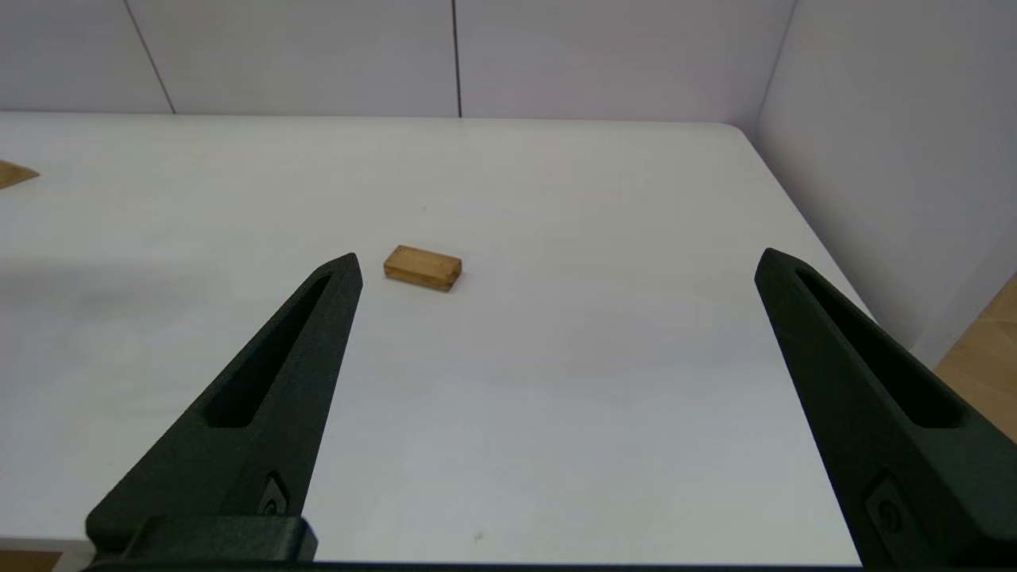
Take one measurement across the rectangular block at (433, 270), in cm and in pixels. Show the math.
Actual size ≈ 6.0 cm
Endpoints: (386, 259), (459, 277)
Apparent size = sqrt((459 - 386)^2 + (277 - 259)^2) = 75 px
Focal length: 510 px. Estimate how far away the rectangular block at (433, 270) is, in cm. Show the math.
Depth = focal length * actual size / apparent size = 510 * 6.0 / 75 = 40.8 cm
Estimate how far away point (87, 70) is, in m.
0.633
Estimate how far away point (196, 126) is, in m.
0.658
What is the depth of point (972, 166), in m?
0.338
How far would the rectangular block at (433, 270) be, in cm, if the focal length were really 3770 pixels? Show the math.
Depth = focal length * actual size / apparent size = 3770 * 6.0 / 75 = 301.6 cm
